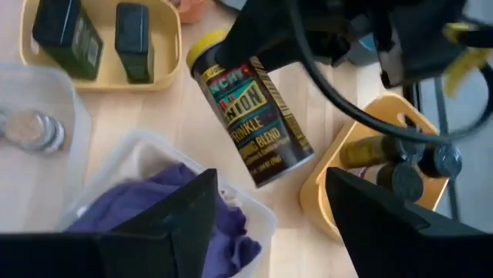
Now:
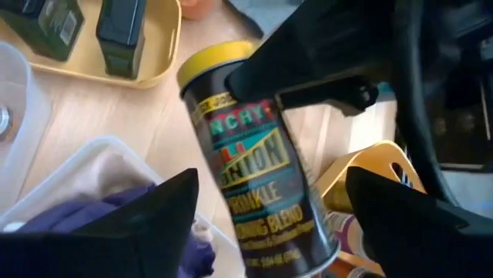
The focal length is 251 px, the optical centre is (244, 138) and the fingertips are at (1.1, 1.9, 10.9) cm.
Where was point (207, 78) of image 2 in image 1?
[204, 58]
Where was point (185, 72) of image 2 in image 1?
[189, 57]
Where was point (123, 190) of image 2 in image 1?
[159, 172]
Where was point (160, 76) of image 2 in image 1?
[172, 73]
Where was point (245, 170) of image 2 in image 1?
[237, 112]
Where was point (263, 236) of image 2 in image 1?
[256, 152]
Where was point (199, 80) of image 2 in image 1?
[199, 60]
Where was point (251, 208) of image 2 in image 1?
[245, 135]
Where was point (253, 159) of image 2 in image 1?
[241, 104]
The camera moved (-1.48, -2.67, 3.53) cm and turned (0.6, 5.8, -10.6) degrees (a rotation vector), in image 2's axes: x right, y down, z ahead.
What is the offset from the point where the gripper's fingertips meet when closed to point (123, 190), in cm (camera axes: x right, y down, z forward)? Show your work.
In image 1: (159, 172)
Lens distortion: small
Corrected for the turn = (159, 172) rotated by (-0.6, -5.8, 10.6) degrees = (124, 157)
Parallax in y = 157 − 190 = -33 px
Pixels from centre = 157 − 138 = 19 px
Depth = (focal length × move down − pixels from centre × move ahead) / parallax = (251 × (-2.67) − 19 × 3.53) / (-33) = (-670.17 − 67.07) / (-33) = -737.24 / (-33) = 22.3 cm
Right of the camera = (x − centre x) × depth / focal length = (123 − 244) × 22.3 / 251 = -10.8 cm
Down from the camera = (y − centre y) × depth / focal length = (190 − 138) × 22.3 / 251 = 4.6 cm
Offset = (right, down, depth) − fingertips = (-10.8, 4.6, 22.3) − (1.1, 1.9, 10.9) = (-11.9, 2.7, 11.4) cm
Would the fingertips close on that exact spot? no
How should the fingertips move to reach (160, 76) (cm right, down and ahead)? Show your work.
In image 1: (172, 73)
Lens distortion: small
Corrected for the turn = (172, 73) rotated by (-0.6, -5.8, 10.6) degrees = (158, 59)
Parallax in y = 59 − 76 = -17 px
Pixels from centre = 59 − 138 = -79 px
Depth = (focal length × move down − pixels from centre × move ahead) / parallax = (251 × (-2.67) − (-79) × 3.53) / (-17) = (-670.17 − (-278.87)) / (-17) = -391.3 / (-17) = 23.0 cm
Right of the camera ≈ -7.8 cm
Down from the camera ≈ -5.8 cm
Offset = (right, down, depth) − fingertips = (-7.8, -5.8, 23.0) − (1.1, 1.9, 10.9) = (-8.9, -7.7, 12.1) cm
Would the fingertips close on that exact spot? no
